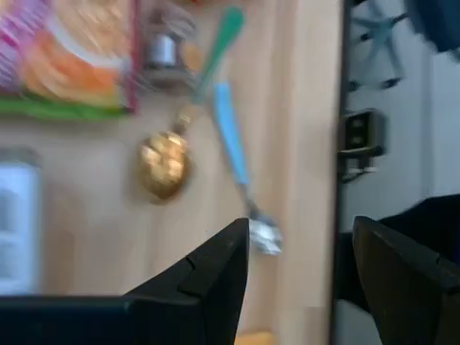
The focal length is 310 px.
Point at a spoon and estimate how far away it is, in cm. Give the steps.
Pixel: (264, 233)
Endpoints: (215, 85), (271, 254)
Span in the image = sqrt((271 - 215)^2 + (254 - 85)^2) = 178 px
Physical span: about 15.1 cm
Distance from the camera = focal length * physical span / span in the image = 310 * 15.1 / 178 = 26.3 cm
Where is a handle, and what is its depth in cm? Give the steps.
Pixel: (224, 106)
Endpoints: (218, 83), (240, 184)
Span in the image = sqrt((240 - 218)^2 + (184 - 83)^2) = 103 px
Physical span: about 8.7 cm
Distance from the camera = focal length * physical span / span in the image = 310 * 8.7 / 103 = 26.2 cm
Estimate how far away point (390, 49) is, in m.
1.747
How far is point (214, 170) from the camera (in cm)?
26.5
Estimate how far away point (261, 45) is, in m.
0.308
